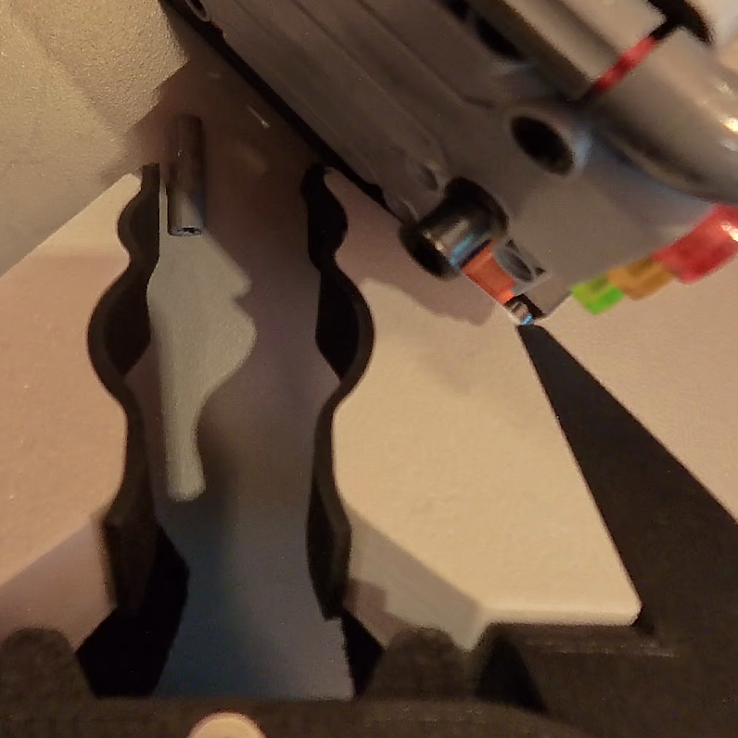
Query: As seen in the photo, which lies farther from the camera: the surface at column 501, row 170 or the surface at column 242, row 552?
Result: The more distant is the surface at column 242, row 552.
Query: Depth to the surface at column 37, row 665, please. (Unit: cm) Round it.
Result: It's about 6 cm away.
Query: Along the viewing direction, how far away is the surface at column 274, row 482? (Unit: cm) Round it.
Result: Approximately 15 cm.
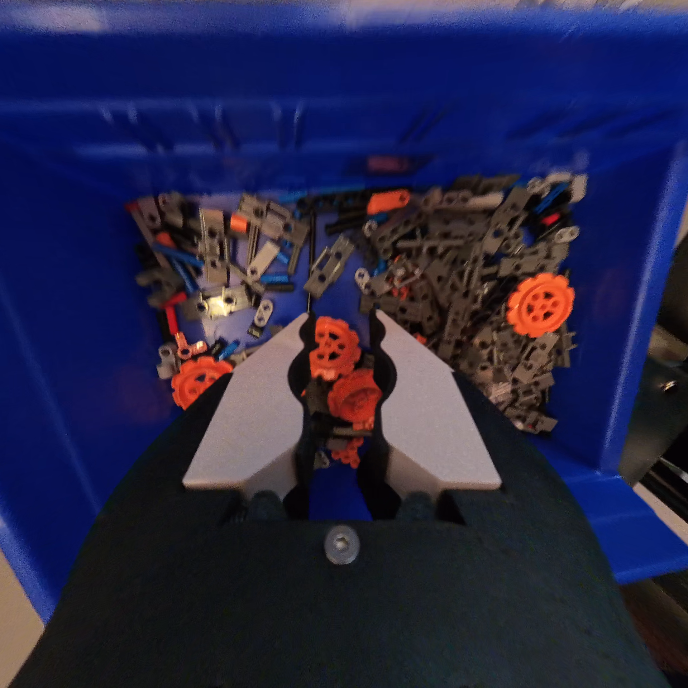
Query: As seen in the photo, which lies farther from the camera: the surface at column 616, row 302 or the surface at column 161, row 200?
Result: The more distant is the surface at column 616, row 302.
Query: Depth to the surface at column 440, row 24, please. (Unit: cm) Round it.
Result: It's about 6 cm away.
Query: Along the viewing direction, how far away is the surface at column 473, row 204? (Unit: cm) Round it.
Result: Approximately 16 cm.
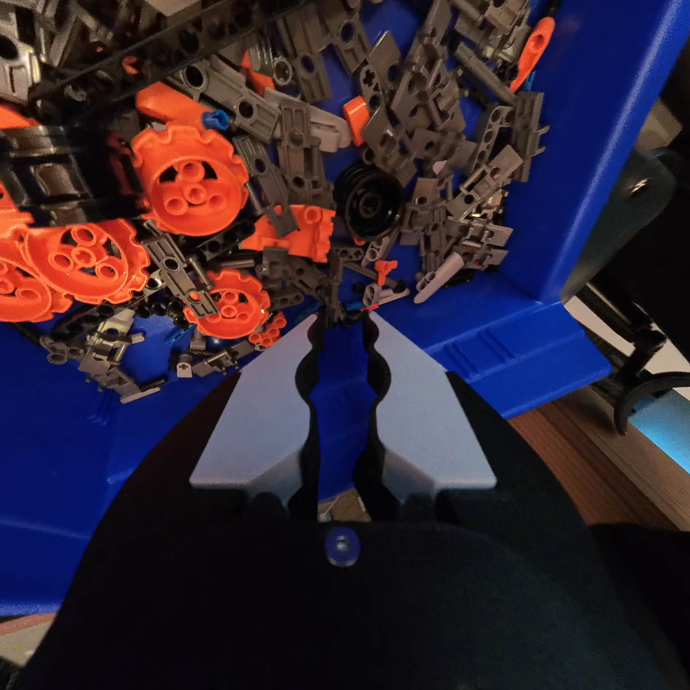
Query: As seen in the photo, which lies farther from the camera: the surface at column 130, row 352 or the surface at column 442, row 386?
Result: The more distant is the surface at column 130, row 352.
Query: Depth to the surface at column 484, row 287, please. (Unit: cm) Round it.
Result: It's about 20 cm away.
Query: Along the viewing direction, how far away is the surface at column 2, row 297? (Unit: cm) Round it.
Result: Approximately 12 cm.
